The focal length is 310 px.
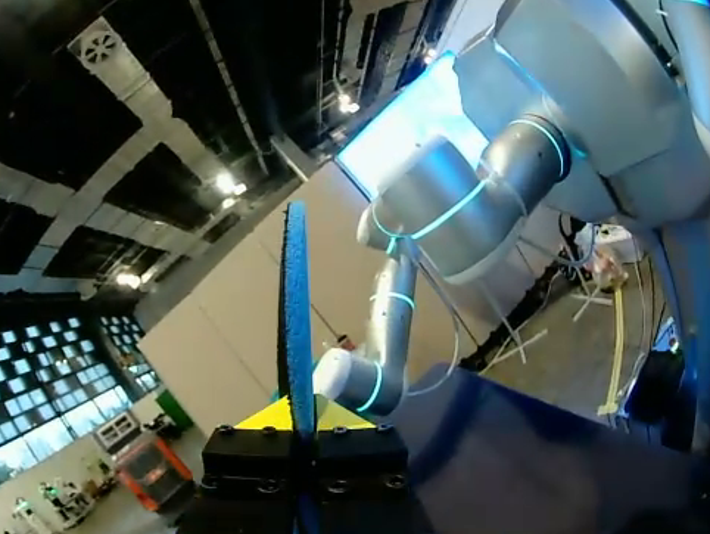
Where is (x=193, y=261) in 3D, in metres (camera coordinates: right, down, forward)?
(-3.878, -0.144, 6.815)

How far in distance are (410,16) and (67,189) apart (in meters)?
7.25

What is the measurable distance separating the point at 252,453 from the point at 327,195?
219.9cm

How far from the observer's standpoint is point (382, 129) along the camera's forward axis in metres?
1.81

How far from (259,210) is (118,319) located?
193.07 inches

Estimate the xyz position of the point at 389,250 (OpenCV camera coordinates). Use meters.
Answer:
(0.078, -0.038, 0.694)

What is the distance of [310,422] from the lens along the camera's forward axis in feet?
0.29

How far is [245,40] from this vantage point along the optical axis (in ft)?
12.23

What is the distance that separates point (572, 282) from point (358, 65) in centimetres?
600.2

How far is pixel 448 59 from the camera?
1435mm

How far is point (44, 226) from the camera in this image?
327.3cm

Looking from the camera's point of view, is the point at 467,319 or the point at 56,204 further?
the point at 56,204

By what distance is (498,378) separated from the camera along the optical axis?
185.6cm

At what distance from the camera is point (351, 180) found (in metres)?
2.12

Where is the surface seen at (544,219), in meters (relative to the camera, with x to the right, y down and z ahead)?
(1.685, -0.422, 2.361)

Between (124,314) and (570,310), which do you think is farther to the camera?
(124,314)

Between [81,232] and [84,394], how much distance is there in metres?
4.18

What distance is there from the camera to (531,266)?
238.9 cm

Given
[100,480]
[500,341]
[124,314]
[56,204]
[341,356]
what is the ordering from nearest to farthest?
[341,356], [500,341], [56,204], [100,480], [124,314]

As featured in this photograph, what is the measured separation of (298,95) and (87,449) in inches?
384.72

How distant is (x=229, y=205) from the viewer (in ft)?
21.76

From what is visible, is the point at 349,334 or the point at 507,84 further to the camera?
the point at 349,334

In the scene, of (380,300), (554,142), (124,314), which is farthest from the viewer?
(124,314)
